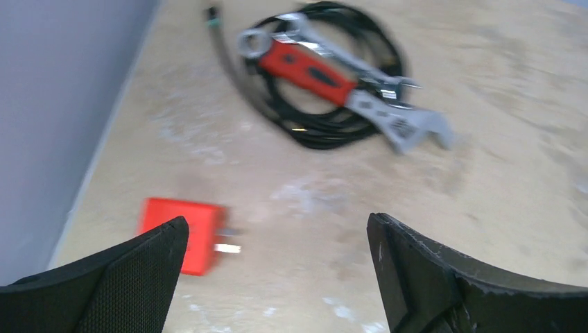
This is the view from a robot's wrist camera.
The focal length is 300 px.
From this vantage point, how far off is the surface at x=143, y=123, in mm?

about 316 millimeters

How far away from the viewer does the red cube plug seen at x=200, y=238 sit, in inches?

about 9.6 inches

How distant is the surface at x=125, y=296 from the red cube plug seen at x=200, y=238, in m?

about 0.162 meters

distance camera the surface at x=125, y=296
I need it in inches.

about 3.4 inches

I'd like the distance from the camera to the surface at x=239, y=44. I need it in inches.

about 12.2 inches

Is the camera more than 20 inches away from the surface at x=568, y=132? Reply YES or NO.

NO

